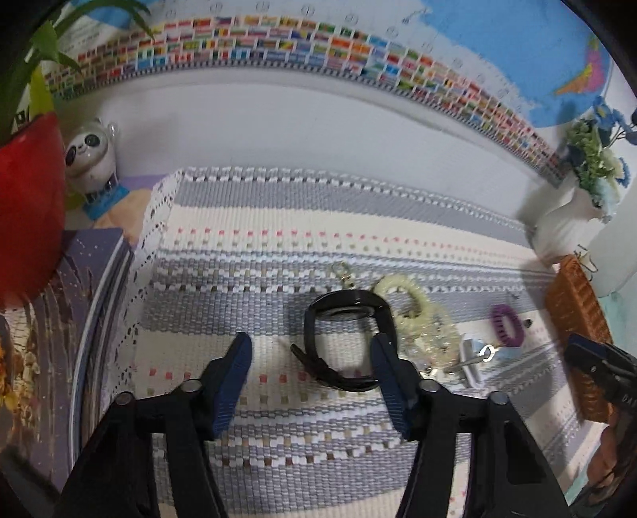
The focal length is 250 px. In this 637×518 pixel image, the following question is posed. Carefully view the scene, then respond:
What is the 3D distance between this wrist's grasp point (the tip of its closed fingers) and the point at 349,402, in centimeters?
5.9

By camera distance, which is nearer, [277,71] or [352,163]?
[277,71]

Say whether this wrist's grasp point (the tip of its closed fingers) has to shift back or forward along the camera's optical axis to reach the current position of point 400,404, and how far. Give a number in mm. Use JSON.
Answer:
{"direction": "back", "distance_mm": 59}

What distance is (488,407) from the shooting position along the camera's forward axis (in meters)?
0.057

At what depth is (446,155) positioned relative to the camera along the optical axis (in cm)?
26.3

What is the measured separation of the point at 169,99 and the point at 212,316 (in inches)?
8.97

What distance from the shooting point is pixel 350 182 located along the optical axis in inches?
10.37

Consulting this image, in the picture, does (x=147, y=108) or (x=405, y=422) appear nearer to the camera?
(x=405, y=422)

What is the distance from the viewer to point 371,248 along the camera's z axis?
0.226 metres

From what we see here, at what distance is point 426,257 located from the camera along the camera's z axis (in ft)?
0.784

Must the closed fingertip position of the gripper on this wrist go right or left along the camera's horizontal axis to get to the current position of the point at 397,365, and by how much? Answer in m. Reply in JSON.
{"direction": "right", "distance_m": 0.033}

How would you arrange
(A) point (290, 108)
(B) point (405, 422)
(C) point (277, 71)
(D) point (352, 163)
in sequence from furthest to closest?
(D) point (352, 163)
(A) point (290, 108)
(C) point (277, 71)
(B) point (405, 422)

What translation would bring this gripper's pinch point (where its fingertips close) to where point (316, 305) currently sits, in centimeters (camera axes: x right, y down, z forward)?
(0.2, -1.5, 1.9)

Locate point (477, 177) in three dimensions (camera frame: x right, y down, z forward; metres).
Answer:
(0.246, -0.142, 0.289)

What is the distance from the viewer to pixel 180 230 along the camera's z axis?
0.193m

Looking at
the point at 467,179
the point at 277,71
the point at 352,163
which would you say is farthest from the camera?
the point at 467,179

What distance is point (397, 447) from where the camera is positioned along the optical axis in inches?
5.12

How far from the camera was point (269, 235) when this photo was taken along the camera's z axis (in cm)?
21.1

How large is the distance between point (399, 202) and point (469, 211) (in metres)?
0.139

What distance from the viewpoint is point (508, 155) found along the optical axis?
0.252 meters

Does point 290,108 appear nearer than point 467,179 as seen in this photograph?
Yes

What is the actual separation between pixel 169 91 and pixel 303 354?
279mm

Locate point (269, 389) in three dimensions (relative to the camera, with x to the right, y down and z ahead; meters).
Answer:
(-0.028, 0.075, 0.142)

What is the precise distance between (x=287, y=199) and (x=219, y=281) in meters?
0.110

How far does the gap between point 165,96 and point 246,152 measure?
11.8 cm

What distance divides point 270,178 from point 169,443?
0.803 feet

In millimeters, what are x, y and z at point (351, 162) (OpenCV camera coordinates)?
(45, -131, 269)
